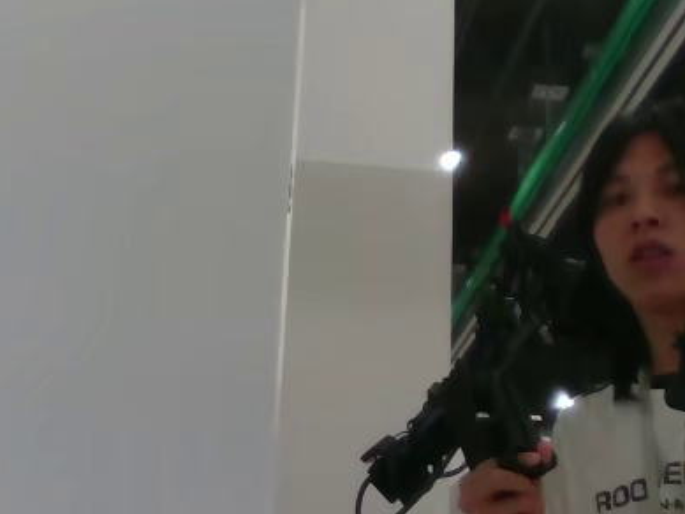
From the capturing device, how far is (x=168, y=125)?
94.4cm

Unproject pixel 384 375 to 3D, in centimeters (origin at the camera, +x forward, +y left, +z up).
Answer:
(190.4, -7.5, -21.2)

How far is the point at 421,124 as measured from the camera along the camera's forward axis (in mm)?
2104

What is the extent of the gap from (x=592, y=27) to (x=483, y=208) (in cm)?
153.3

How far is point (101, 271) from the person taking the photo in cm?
88.4

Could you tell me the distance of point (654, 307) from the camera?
3.743 ft

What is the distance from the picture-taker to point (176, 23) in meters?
0.983

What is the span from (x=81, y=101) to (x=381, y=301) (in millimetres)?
1083

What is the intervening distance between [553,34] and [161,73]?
3.780 meters

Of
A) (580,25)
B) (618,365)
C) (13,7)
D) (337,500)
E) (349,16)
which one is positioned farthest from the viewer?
(580,25)

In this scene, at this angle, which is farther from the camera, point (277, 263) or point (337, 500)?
point (337, 500)

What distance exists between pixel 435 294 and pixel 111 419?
3.888 feet

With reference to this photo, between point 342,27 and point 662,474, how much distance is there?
1335 mm

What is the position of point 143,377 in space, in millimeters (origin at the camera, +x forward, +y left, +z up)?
(857, 161, -98)

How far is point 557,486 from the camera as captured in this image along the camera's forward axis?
46.31 inches

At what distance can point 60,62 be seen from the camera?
0.950 m

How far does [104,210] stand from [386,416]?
1.058m

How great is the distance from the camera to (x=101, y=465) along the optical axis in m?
0.826

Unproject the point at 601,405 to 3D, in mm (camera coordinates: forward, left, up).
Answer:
(1163, -275, -160)

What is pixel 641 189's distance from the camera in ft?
3.720

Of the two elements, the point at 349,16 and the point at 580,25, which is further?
the point at 580,25

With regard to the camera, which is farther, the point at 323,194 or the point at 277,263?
the point at 323,194

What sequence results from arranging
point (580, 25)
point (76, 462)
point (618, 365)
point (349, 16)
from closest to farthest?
point (76, 462)
point (618, 365)
point (349, 16)
point (580, 25)
